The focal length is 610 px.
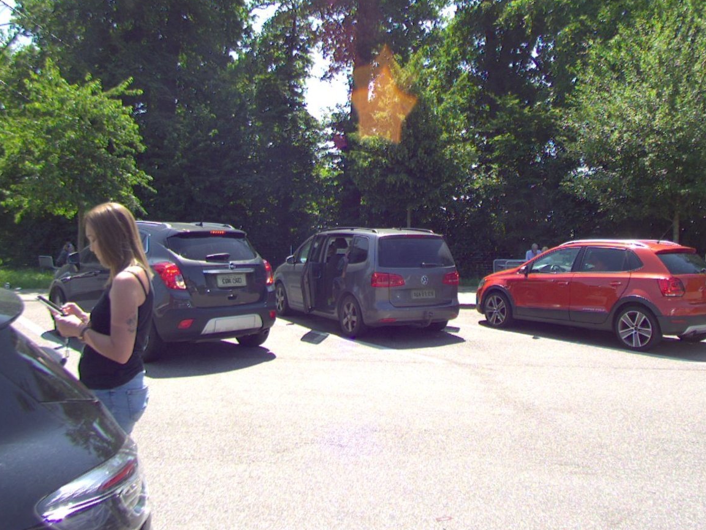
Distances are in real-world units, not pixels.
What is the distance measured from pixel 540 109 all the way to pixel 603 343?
1999 centimetres

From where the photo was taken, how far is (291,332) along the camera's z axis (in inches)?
370

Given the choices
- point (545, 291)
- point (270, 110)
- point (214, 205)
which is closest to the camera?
point (545, 291)

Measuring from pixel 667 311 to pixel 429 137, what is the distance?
36.6 ft

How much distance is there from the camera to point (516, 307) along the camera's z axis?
1011 cm

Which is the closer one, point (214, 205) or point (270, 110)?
point (270, 110)

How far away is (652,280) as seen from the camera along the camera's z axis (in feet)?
27.2

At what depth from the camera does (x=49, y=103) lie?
17506 millimetres

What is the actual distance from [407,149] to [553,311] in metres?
8.79

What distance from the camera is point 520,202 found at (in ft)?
84.4

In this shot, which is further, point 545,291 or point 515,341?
point 545,291

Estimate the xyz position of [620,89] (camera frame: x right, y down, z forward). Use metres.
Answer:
(9.52, -6.00, 21.63)

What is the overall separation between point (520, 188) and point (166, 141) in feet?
48.7

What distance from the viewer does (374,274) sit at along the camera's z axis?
883 centimetres

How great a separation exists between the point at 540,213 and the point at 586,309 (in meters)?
16.0

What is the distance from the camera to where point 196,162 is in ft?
86.3

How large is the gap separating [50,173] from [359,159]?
8.92 metres

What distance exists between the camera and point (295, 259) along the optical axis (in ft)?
35.9

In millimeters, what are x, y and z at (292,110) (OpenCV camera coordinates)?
(-2772, -6714, 27247)

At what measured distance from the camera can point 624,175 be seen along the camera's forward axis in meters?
19.5

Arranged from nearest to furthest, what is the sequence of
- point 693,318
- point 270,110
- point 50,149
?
point 693,318 < point 50,149 < point 270,110

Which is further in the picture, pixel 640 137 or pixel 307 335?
pixel 640 137

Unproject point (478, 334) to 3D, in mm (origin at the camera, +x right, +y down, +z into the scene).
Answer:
(1942, 1020, 9534)
